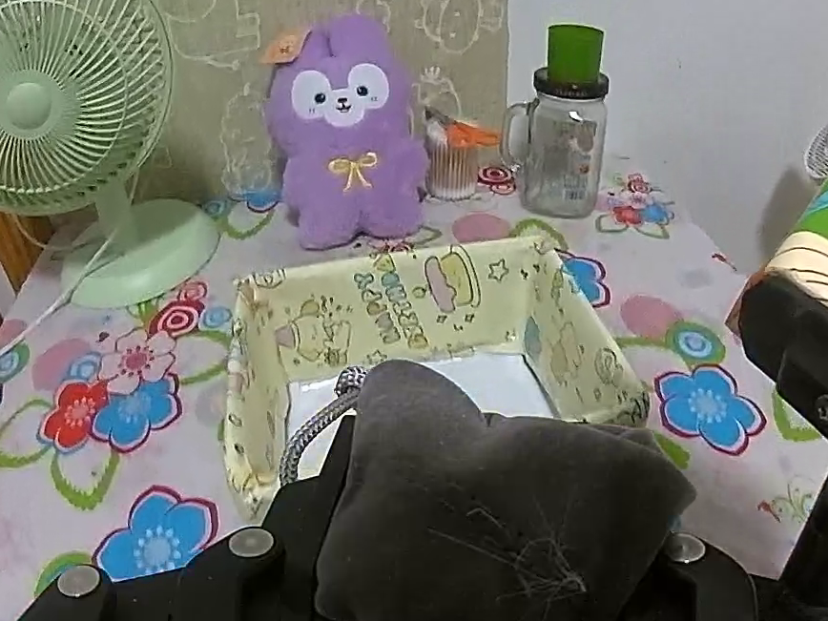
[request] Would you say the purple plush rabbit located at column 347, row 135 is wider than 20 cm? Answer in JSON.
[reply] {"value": false}
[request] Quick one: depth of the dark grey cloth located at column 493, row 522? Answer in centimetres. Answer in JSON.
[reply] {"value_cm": 7.5}
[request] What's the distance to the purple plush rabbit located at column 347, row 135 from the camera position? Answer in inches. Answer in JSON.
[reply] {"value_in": 20.0}
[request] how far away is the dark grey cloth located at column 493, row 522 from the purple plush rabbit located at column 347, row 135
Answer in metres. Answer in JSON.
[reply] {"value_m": 0.474}
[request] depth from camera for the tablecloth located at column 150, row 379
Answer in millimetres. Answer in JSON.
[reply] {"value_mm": 400}
